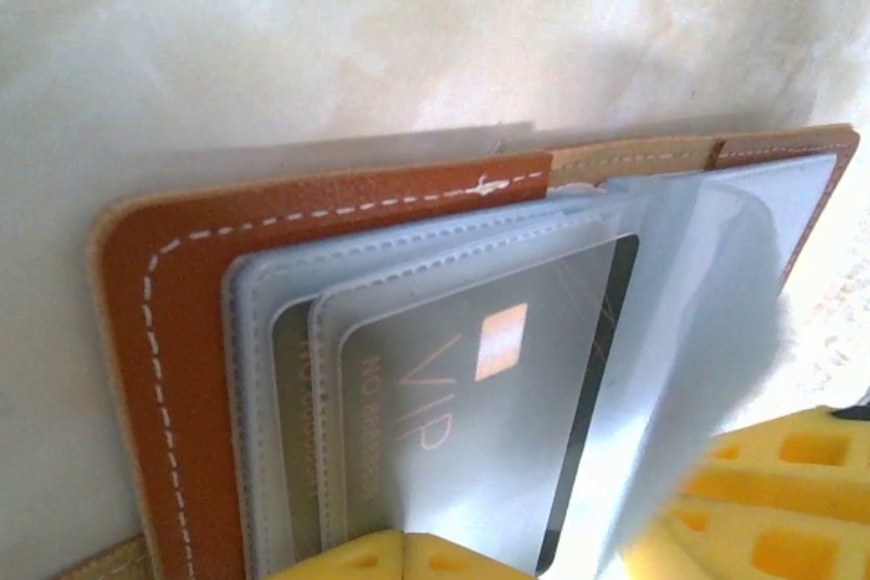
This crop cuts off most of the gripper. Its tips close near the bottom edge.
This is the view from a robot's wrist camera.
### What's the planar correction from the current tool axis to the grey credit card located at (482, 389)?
0.011 m right and 0.029 m up.

